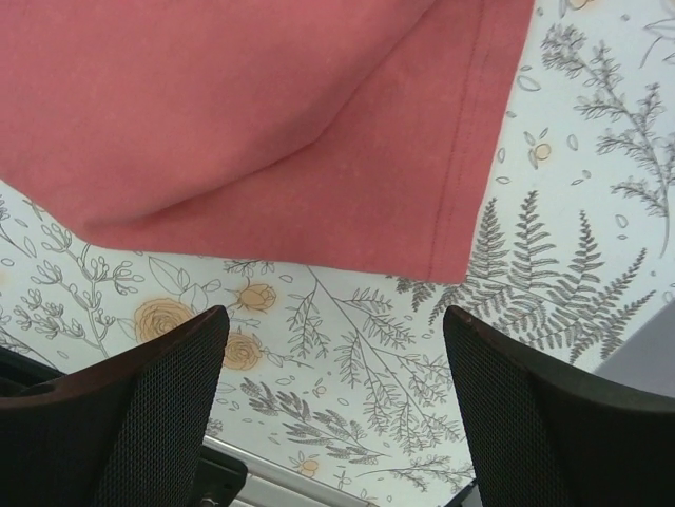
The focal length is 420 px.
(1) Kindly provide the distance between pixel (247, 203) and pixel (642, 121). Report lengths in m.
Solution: 0.189 meters.
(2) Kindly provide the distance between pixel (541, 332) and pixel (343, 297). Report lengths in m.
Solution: 0.116 meters.
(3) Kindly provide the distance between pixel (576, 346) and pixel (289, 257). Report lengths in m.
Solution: 0.175 meters.
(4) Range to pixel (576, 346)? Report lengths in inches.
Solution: 9.5 inches.
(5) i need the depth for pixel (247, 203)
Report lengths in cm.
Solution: 20.3 centimeters.
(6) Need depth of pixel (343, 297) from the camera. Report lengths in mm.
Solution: 227 millimeters.
